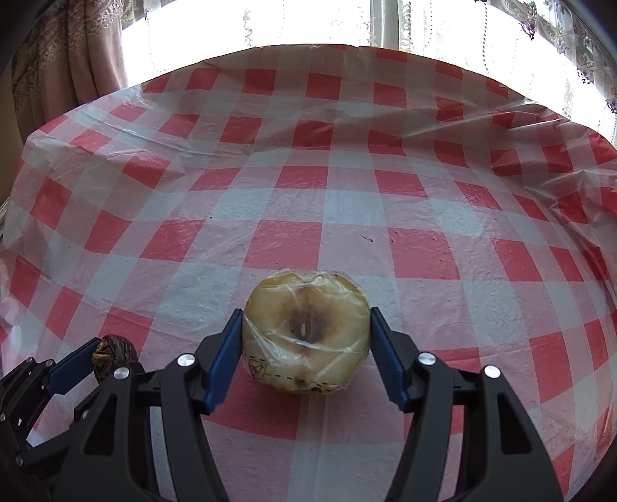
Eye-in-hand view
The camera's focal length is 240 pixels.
The estimated depth of the checked tablecloth @ (316, 239) from the camera is 19cm.
Seen from the camera, the halved apple @ (306, 340) lies at a depth of 10cm.
Measured point to point, the checked tablecloth @ (316, 239) and the spot at (364, 114) are 26cm apart.
Measured in 3D, the distance from the spot at (381, 446) to the halved apple @ (306, 340) is 7cm.
In camera coordinates, the spot at (373, 140) has a depth of 33cm.
